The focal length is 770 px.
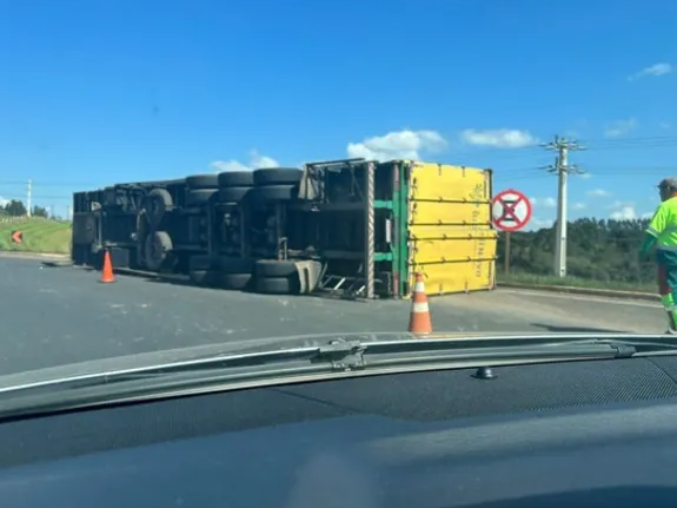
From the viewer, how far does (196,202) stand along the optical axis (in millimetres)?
12325

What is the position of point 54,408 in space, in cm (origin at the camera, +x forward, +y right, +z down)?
(293, -108, 59)

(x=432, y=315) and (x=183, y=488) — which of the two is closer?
(x=183, y=488)

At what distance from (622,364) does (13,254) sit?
7781 millimetres

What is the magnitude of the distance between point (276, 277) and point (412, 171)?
9.70 ft

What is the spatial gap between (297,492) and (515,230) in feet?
44.1

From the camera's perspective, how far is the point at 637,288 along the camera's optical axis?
1477 centimetres

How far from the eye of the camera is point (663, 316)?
11.5m

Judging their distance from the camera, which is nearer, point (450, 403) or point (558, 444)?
point (558, 444)

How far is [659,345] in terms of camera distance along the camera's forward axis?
169 inches

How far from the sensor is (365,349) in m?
3.88

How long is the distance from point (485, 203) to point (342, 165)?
315cm

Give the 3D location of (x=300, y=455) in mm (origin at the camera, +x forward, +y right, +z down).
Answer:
(2603, -128, 682)

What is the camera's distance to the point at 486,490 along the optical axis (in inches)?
89.7

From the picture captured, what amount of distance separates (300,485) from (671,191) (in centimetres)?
532

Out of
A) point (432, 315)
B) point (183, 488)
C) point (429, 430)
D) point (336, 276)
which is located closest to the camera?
point (183, 488)

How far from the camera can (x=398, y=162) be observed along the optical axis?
12972mm

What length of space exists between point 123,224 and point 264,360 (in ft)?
23.6

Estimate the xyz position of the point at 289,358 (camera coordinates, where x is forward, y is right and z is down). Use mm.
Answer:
(3662, -235, 499)

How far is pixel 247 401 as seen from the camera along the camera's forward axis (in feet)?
10.7

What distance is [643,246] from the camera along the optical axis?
23.7 feet

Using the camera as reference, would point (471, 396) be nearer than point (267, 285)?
Yes

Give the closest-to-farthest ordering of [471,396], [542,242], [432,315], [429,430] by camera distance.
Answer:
[429,430] < [471,396] < [432,315] < [542,242]
